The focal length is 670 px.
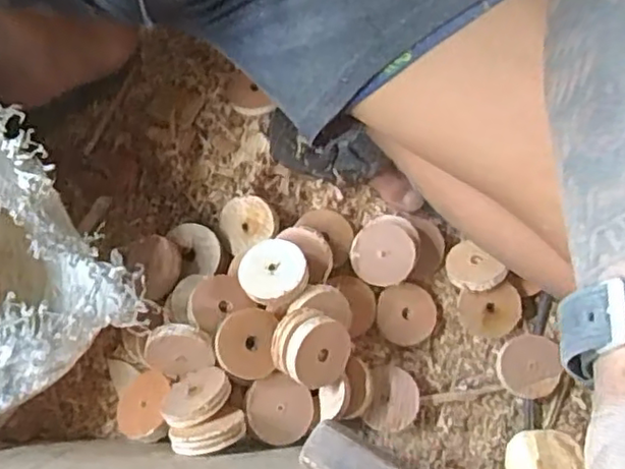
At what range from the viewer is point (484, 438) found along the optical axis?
551mm

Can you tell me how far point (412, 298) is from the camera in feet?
1.847

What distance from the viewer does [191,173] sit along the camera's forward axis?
57.8cm

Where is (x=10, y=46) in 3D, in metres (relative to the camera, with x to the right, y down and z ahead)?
(-0.214, -0.133, 0.475)

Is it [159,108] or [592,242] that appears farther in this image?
[159,108]

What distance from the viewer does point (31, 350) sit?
1.510 feet

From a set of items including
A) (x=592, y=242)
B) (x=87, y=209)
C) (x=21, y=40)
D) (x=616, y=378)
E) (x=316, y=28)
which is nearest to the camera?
(x=616, y=378)

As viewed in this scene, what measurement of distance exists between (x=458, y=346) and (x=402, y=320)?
0.055 meters

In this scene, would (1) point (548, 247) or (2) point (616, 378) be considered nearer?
(2) point (616, 378)

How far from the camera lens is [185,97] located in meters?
0.596

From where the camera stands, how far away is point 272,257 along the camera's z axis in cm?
50.6

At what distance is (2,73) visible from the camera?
1.550ft

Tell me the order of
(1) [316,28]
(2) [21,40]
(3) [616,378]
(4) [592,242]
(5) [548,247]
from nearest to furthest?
(3) [616,378]
(4) [592,242]
(5) [548,247]
(1) [316,28]
(2) [21,40]

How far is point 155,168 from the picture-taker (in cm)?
57.9

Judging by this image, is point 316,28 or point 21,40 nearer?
point 316,28

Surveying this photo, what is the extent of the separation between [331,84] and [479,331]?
276 millimetres

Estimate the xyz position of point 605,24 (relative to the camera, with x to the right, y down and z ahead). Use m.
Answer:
(0.115, -0.082, 0.267)

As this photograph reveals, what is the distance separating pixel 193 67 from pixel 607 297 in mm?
459

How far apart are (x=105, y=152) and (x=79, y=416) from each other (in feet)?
0.730

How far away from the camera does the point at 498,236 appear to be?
1.225 feet

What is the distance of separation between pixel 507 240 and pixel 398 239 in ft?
0.574

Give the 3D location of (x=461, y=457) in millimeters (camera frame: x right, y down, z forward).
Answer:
(123, 184, 550)

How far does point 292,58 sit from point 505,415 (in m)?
0.345
